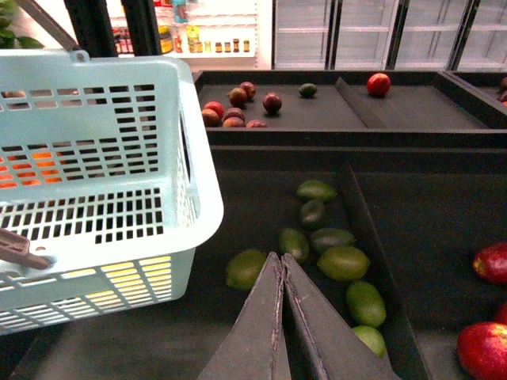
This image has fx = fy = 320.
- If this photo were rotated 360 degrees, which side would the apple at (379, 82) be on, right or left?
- right
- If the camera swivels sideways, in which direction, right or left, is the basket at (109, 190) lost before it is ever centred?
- right
